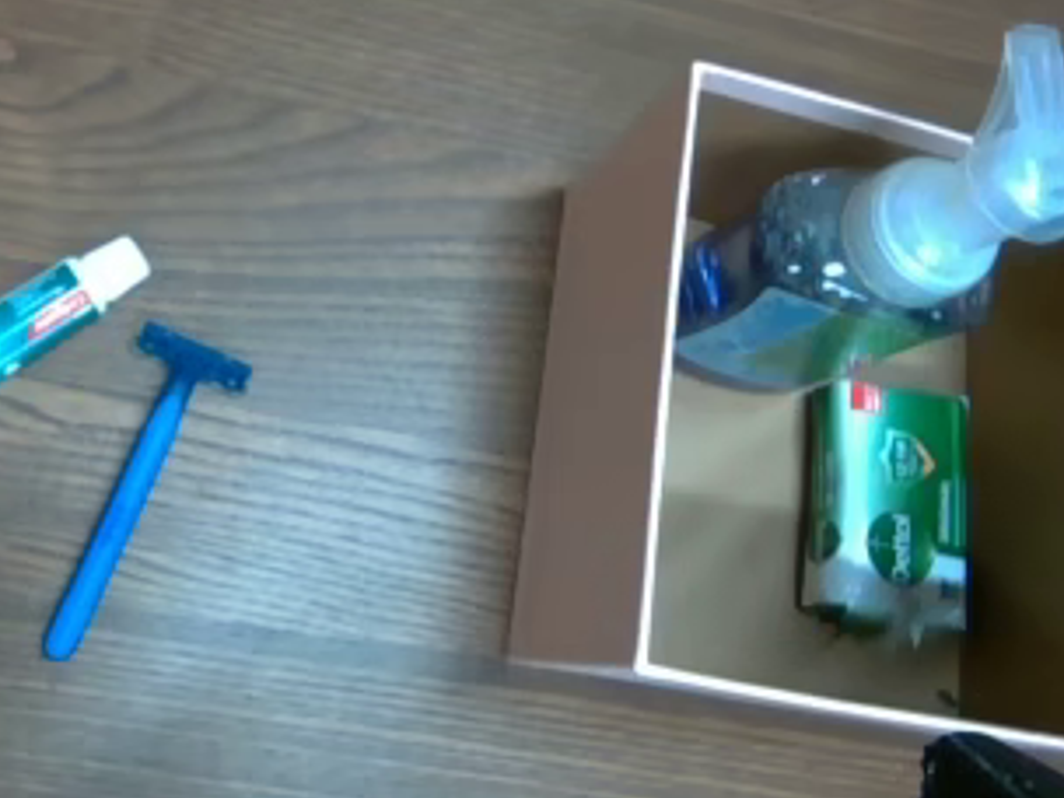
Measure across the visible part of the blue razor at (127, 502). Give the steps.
Real span ≈ 11.3 cm
Edges: (56, 660), (199, 345)
Span in the image = √((199 - 56)² + (660 - 345)²) = 346 px
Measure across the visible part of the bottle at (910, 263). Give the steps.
Real span ≈ 6.1 cm
Edges: (851, 172), (954, 330)
Span in the image = √((954 - 851)² + (330 - 172)²) = 189 px
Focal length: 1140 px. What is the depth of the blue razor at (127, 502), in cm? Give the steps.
Depth = focal length × real span / span in the image = 1140 × 11.3 / 346 = 37.2 cm
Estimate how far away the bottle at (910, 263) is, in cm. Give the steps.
Depth = focal length × real span / span in the image = 1140 × 6.1 / 189 = 36.8 cm
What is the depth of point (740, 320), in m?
0.376
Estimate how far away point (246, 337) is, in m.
0.406
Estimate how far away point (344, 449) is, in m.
0.404
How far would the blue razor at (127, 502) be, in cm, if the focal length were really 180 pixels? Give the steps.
Depth = focal length × real span / span in the image = 180 × 11.3 / 346 = 5.9 cm
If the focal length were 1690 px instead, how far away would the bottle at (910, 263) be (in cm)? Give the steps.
Depth = focal length × real span / span in the image = 1690 × 6.1 / 189 = 54.5 cm
